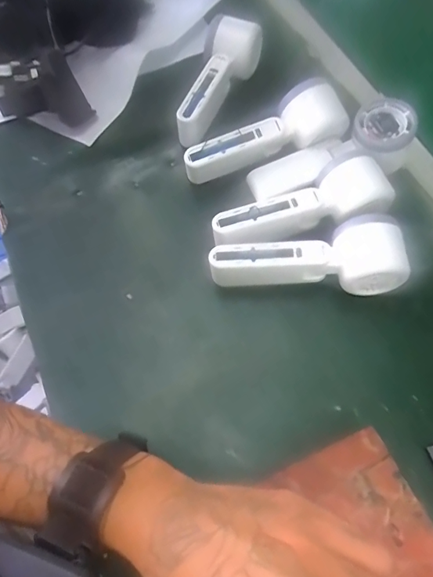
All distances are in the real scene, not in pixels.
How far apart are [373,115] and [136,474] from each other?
376mm

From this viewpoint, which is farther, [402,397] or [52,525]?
[402,397]

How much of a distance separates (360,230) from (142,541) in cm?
28.2

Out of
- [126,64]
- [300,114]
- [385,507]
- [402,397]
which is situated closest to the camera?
[385,507]

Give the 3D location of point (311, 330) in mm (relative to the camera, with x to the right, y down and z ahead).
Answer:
(83, 37, 387)

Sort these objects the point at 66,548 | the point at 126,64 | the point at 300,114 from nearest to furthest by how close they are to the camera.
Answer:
the point at 66,548 < the point at 300,114 < the point at 126,64

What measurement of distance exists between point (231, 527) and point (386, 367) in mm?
204

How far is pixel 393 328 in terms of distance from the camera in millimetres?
389

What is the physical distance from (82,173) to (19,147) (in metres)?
0.073

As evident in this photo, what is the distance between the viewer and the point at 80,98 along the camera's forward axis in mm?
455

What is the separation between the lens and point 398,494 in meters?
0.298

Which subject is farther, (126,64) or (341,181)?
(126,64)

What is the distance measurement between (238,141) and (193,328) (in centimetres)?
18.4

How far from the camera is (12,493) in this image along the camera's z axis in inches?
10.26

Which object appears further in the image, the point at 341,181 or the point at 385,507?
the point at 341,181

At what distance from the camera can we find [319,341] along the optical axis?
1.256ft

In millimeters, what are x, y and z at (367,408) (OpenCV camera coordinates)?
(122, 97, 359)

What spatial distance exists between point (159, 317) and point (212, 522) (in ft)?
0.632

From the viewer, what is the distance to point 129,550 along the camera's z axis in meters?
0.241

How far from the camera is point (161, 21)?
0.500 m

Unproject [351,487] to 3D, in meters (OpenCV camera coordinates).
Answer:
(0.091, 0.135, 0.300)

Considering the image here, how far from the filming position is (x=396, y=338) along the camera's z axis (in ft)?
1.268

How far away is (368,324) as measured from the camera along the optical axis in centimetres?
38.8
